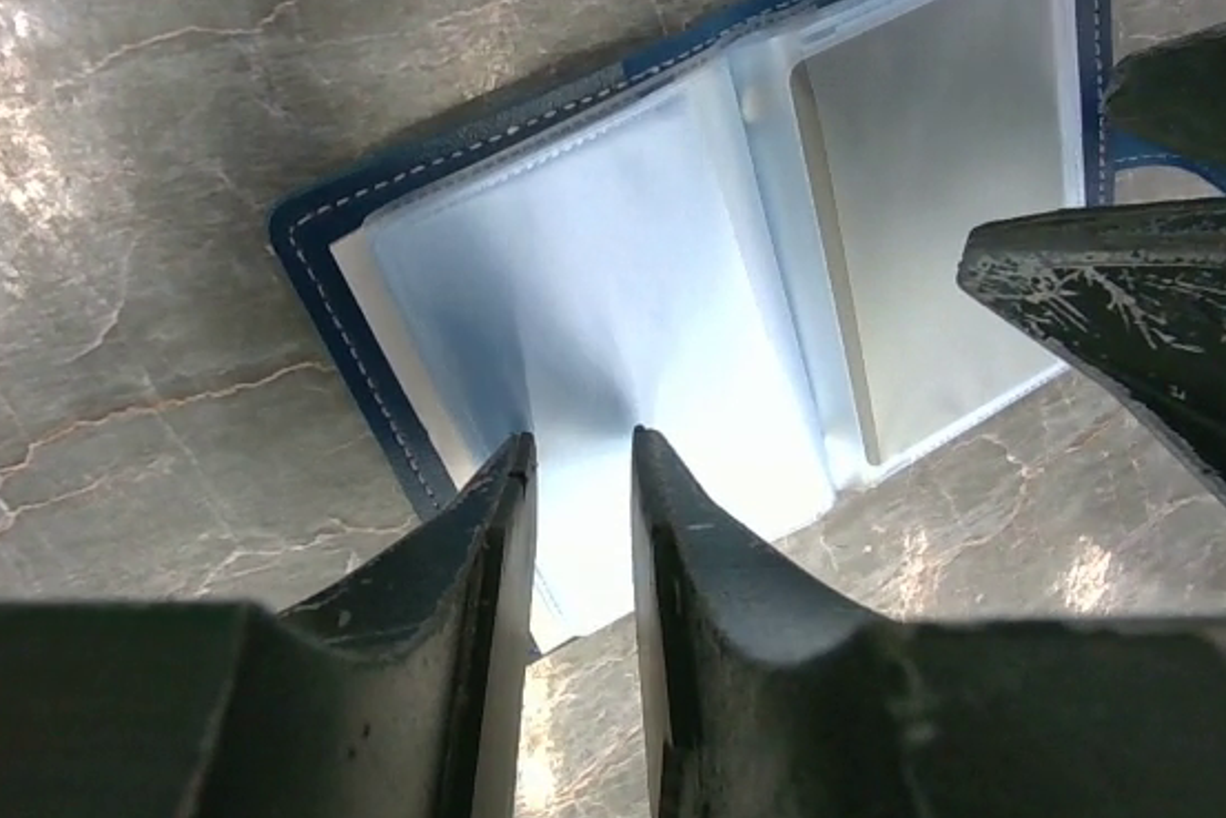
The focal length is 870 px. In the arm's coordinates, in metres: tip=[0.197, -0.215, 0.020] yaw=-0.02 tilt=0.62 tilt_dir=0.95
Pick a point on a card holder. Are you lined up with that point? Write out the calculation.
Card holder: pixel (699, 242)
Going straight down, the gripper lands at: (567, 443)
Error right in the picture ~ 0.023 m
Error up in the picture ~ 0.034 m
Picture right, in the arm's axes = (cos(yaw), sin(yaw)) = (cos(-0.02), sin(-0.02)) = (1.000, -0.020)
Picture up, in the arm's axes = (-sin(yaw), cos(yaw)) = (0.020, 1.000)
Move = error right * picture right + error up * picture up = 0.023 * (1.000, -0.020) + 0.034 * (0.020, 1.000) = (0.024, 0.034) m
Goal = tip + move = (0.197, -0.215) + (0.024, 0.034) = (0.221, -0.181) m
Length of the move = sqrt(0.024**2 + 0.034**2) = 0.042 m
Lined up (within 0.02 m)? 0.042 >= 0.02, so no
